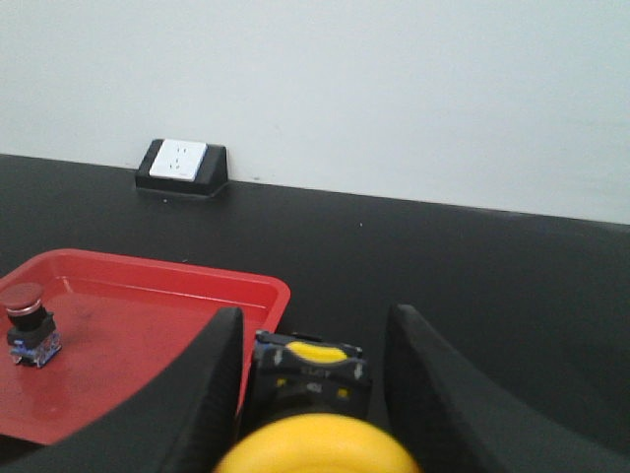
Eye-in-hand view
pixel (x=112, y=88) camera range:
939 millimetres
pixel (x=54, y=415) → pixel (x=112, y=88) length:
678 millimetres
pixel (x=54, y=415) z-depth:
436 millimetres
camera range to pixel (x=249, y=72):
864 millimetres
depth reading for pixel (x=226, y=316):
110 millimetres
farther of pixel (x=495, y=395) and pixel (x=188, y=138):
pixel (x=188, y=138)
